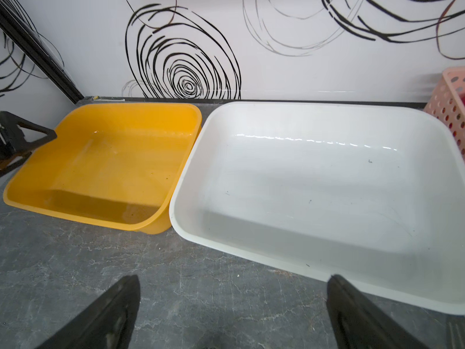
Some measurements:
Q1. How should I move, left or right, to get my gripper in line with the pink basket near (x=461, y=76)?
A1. right

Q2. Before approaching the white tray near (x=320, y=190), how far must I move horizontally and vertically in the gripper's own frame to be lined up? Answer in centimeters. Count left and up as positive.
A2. (-14.2, -7.8)

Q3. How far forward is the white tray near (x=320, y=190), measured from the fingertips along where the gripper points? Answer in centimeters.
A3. 21.2

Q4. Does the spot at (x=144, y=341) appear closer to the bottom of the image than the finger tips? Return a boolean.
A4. true

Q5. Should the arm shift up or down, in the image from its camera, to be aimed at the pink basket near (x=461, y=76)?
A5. up

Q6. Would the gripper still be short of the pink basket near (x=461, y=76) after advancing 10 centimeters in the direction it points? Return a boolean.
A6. true

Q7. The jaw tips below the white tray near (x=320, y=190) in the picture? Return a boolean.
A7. true

